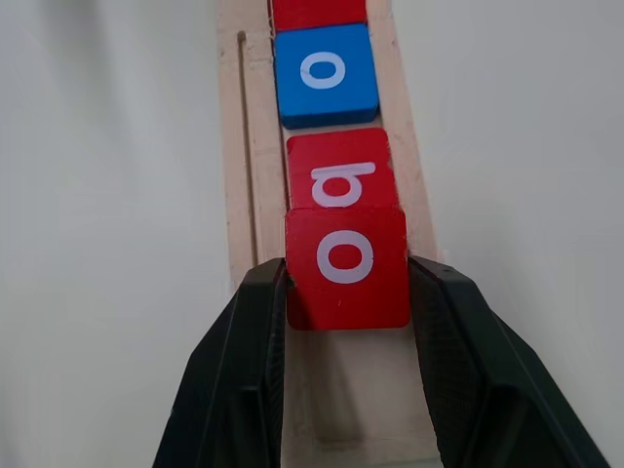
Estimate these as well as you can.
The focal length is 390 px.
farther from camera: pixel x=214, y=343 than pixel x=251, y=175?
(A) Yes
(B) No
(B)
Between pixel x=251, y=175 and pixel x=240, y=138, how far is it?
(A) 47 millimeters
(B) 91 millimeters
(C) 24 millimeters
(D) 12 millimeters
(D)
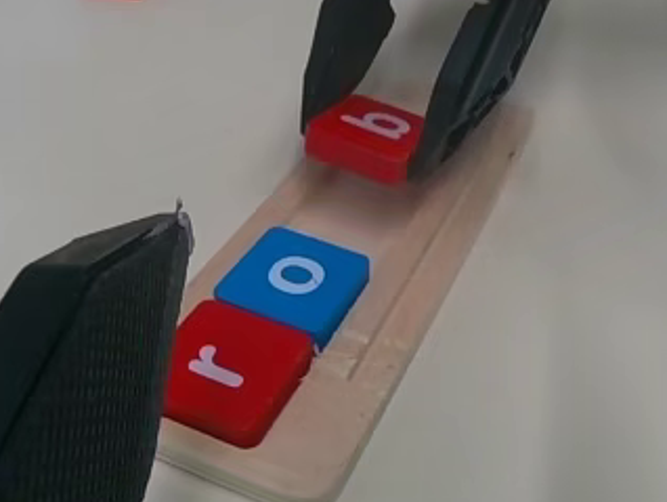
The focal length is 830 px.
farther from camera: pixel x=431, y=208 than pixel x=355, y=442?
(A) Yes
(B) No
(A)
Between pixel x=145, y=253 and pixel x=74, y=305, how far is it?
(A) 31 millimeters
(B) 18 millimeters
(B)
